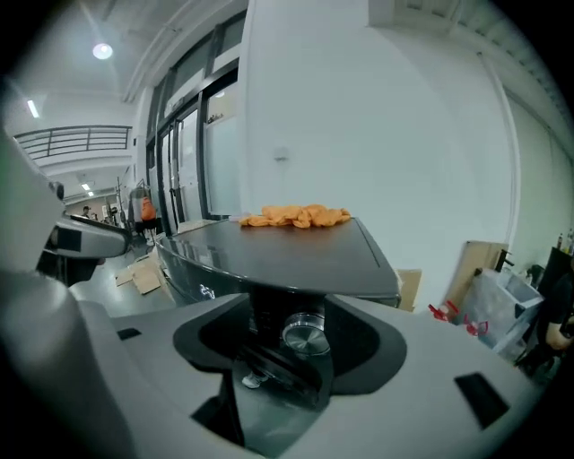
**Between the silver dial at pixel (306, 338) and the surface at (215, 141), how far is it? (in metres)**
2.089 meters

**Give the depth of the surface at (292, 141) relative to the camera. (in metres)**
0.833 meters

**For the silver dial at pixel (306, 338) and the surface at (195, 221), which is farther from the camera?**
the surface at (195, 221)

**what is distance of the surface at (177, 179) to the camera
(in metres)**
1.941 meters

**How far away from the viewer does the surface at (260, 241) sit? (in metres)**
0.323 meters

